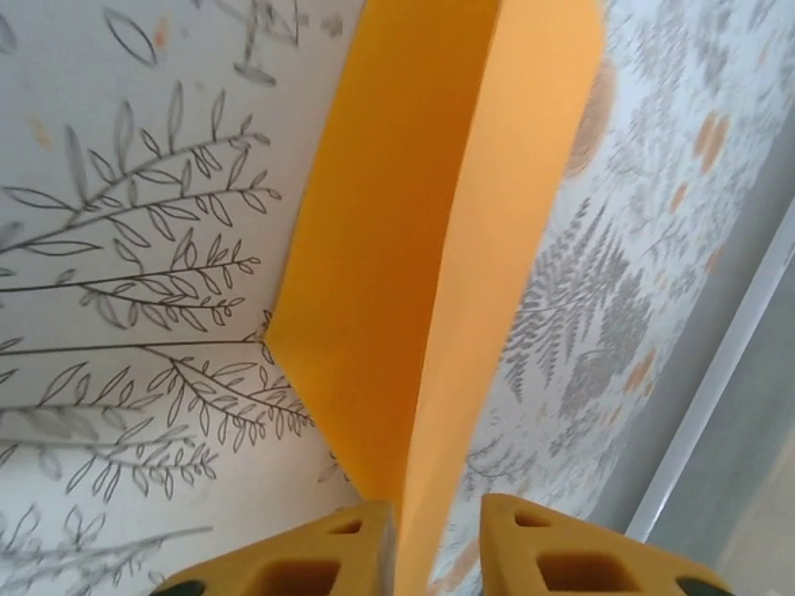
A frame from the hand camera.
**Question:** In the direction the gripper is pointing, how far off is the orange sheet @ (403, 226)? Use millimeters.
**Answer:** 28 mm

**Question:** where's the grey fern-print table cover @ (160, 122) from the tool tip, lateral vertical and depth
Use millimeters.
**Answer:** 41 mm to the left / 65 mm up / 11 mm forward

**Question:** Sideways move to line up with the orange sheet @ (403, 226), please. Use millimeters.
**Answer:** 7 mm to the left

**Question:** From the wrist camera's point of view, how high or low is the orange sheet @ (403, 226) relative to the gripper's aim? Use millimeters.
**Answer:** 45 mm up

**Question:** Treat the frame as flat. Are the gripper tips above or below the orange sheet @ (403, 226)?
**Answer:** below

